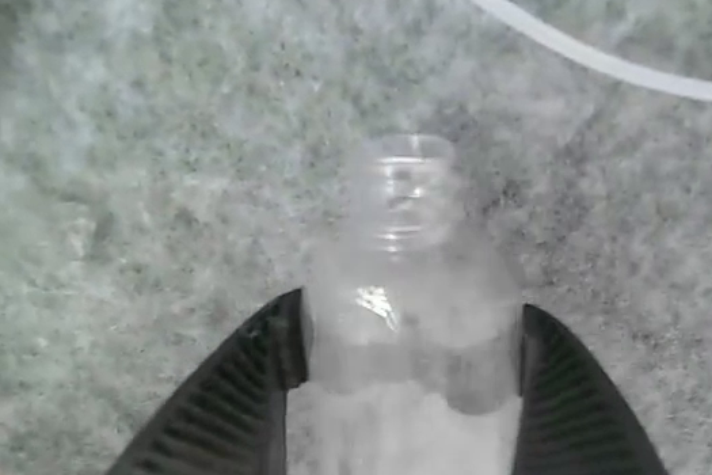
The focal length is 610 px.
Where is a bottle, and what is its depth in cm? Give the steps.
Position in the image: (414, 304)
Endpoints: (312, 339), (518, 339)
Size in pixels = 518 - 312 = 206 px
Actual size: about 4.3 cm
Distance from the camera = focal length * actual size / size in pixels = 610 * 4.3 / 206 = 12.7 cm
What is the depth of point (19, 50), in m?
0.118
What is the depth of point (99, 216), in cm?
12.9
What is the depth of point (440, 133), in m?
0.126
